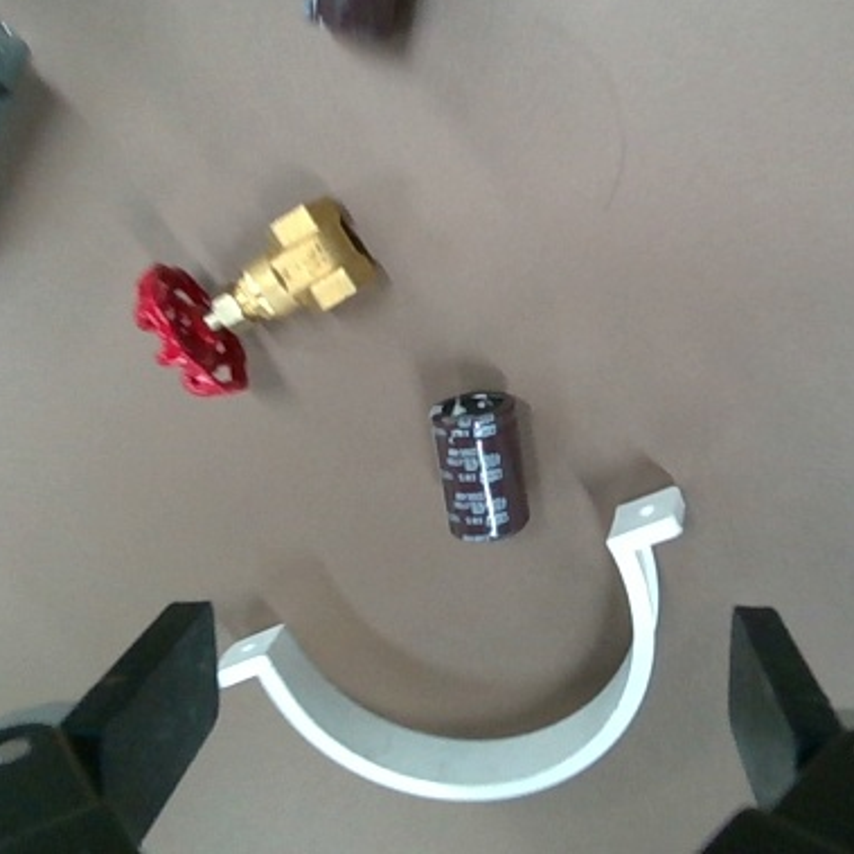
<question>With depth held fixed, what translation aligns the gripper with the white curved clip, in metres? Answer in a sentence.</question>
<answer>In the plane normal to the approach direction, the tool must move to align with the white curved clip by 0.020 m to the left and 0.133 m down.</answer>
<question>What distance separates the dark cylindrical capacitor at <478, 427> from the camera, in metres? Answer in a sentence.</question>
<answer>The dark cylindrical capacitor at <478, 427> appears at a camera distance of 0.296 m.</answer>
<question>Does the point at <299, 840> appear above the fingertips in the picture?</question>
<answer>No.</answer>
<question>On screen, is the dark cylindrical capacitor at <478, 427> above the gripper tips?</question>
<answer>Yes.</answer>
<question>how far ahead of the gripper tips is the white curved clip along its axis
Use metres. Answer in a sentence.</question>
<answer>The approach-axis offset between the TCP and the white curved clip is 0.173 m.</answer>
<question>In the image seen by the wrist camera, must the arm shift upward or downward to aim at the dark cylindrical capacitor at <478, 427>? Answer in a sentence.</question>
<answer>From the wrist cam's viewpoint, getting the tool on the dark cylindrical capacitor at <478, 427> means going up.</answer>
